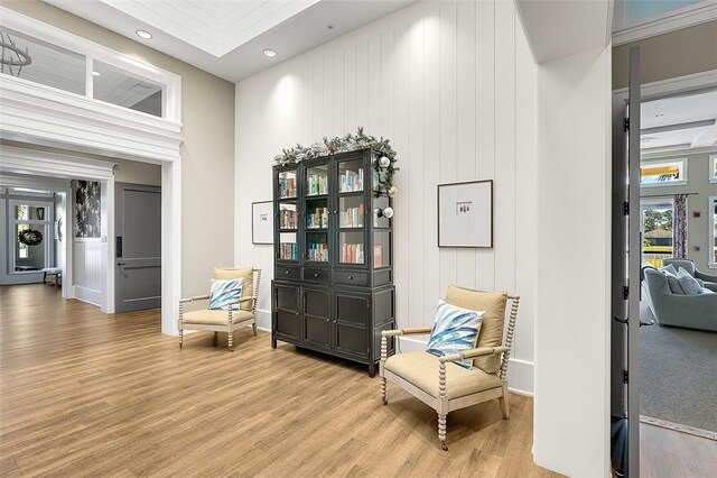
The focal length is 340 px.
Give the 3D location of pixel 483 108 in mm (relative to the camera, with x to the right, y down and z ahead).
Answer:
(1203, -1257, 3305)

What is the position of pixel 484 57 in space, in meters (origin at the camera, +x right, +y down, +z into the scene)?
(1.21, -1.73, 3.29)

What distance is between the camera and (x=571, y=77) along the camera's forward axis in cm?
195

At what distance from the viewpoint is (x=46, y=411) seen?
2.74 m

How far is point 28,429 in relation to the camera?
8.14 feet

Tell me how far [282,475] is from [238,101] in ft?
17.7

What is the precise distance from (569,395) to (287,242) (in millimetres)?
3244

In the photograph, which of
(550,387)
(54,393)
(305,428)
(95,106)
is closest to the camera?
(550,387)

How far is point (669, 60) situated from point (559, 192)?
5.22 feet

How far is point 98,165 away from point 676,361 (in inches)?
360

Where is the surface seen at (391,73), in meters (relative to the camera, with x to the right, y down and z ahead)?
(0.38, -1.89, 3.93)

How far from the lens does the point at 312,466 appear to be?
2074mm

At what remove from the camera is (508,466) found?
2.07 metres

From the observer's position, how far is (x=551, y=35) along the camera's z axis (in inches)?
68.4

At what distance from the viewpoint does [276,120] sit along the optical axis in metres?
5.11

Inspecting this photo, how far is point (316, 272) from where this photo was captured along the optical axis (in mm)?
3957

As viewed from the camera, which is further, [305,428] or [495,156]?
[495,156]

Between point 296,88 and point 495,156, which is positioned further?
point 296,88

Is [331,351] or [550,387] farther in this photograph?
[331,351]

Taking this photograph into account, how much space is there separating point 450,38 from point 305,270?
9.63 ft

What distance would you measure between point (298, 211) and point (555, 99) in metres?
2.86

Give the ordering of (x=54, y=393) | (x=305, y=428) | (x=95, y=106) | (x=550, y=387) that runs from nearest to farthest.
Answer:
(x=550, y=387)
(x=305, y=428)
(x=54, y=393)
(x=95, y=106)

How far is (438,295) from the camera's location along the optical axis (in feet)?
11.8
